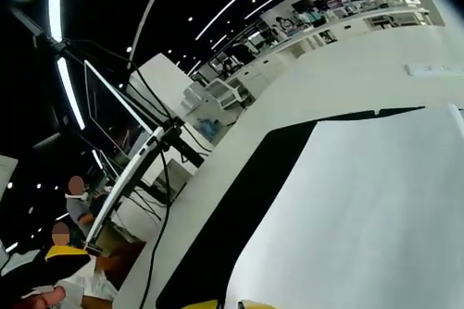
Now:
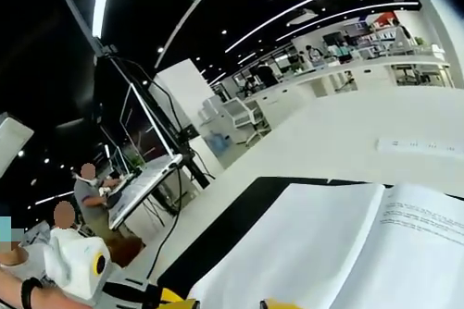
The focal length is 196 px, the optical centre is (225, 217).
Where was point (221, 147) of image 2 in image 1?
[212, 132]
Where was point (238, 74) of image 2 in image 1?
[214, 59]
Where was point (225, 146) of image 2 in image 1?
[216, 131]
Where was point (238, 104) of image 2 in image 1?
[220, 84]
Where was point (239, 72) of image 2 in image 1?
[214, 57]
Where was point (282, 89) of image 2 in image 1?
[262, 60]
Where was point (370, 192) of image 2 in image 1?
[443, 115]
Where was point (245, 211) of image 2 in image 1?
[265, 175]
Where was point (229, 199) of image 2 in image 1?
[235, 167]
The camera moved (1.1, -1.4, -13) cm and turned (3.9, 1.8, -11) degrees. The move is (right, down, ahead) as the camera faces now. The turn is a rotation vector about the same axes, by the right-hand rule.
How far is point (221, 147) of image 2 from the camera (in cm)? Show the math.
Same point in image 1: (212, 132)
Lens distortion: too large to triangulate
Depth by eye ≈ 383.9 cm
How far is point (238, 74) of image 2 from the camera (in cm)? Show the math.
Same point in image 1: (214, 59)
Lens distortion: too large to triangulate
Depth by eye ≈ 437.6 cm
